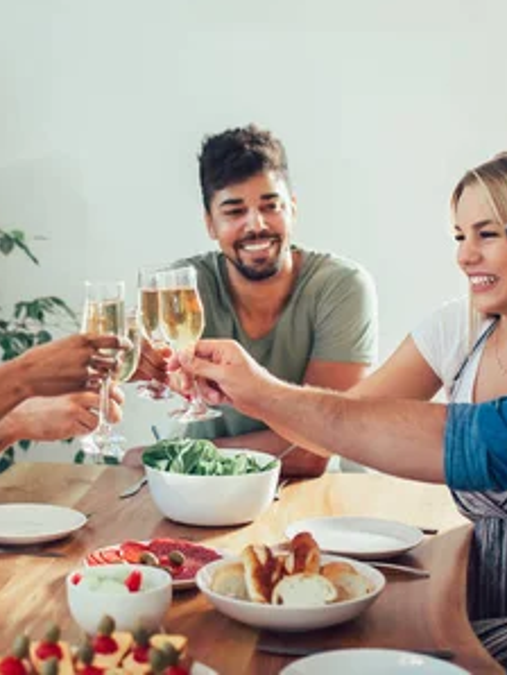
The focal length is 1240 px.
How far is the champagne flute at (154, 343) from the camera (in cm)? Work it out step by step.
Edges: (147, 271), (155, 400)
Real size ≈ 22.1 cm
Size in the image = √((155 - 147)² + (400 - 271)²) = 129 px
Distance from the camera = focal length · real size / size in the image = 1240 · 22.1 / 129 = 212.4 cm
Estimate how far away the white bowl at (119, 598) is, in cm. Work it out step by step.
Edges: (65, 598), (172, 596)
Real size ≈ 12.5 cm
Size in the image = √((172 - 65)² + (598 - 596)²) = 107 px
Distance from the camera = focal length · real size / size in the image = 1240 · 12.5 / 107 = 144.9 cm
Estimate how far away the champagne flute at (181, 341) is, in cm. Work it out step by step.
Edges: (174, 267), (197, 422)
Real size ≈ 26.6 cm
Size in the image = √((197 - 174)² + (422 - 267)²) = 157 px
Distance from the camera = focal length · real size / size in the image = 1240 · 26.6 / 157 = 210.1 cm
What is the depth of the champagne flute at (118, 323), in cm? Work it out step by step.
Edges: (112, 281), (108, 460)
Real size ≈ 26.6 cm
Size in the image = √((112 - 108)² + (460 - 281)²) = 179 px
Distance from the camera = focal length · real size / size in the image = 1240 · 26.6 / 179 = 184.3 cm
